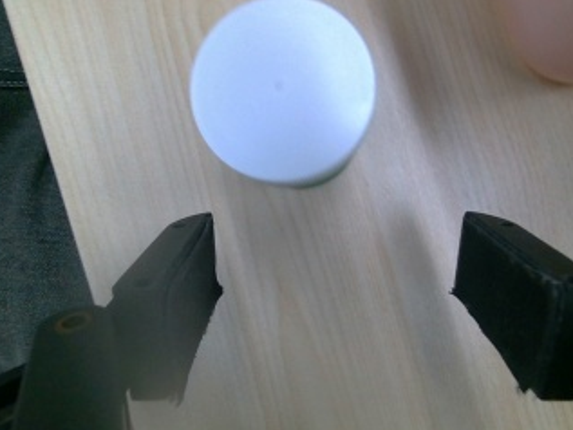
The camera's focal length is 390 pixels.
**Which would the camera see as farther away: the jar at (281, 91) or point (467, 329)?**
Point (467, 329).

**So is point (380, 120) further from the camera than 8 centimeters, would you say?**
Yes.

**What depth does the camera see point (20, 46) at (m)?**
Around 0.147 meters.

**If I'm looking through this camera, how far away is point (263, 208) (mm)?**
Around 141 millimeters.

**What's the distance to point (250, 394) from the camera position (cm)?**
Around 14.4 centimeters.

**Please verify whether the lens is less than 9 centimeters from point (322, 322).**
No.

